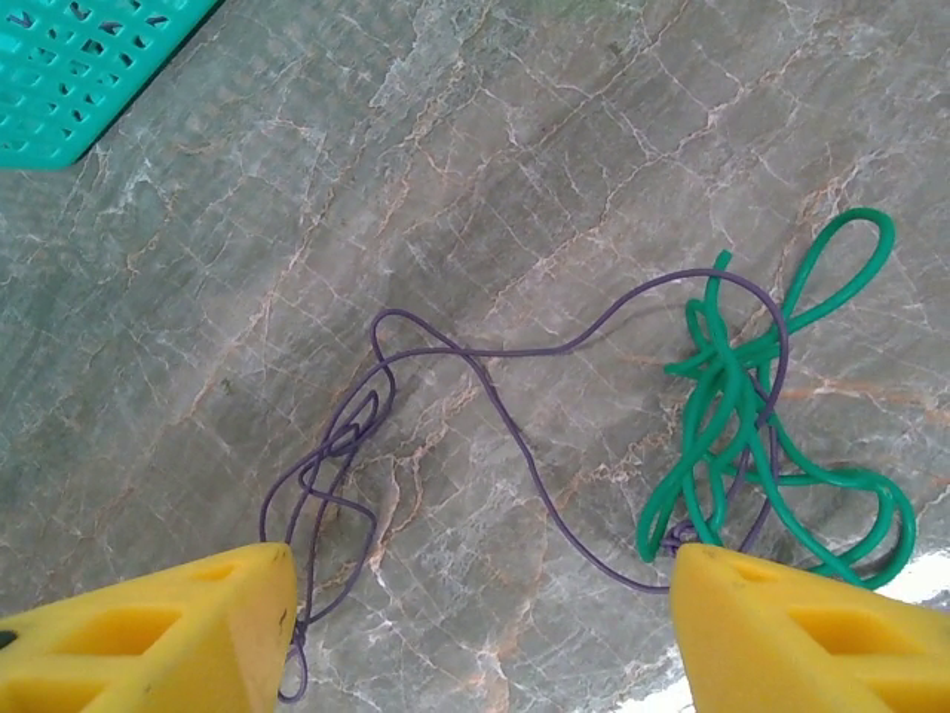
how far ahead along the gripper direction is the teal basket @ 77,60 16.8 centimeters forward.
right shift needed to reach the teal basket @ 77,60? No
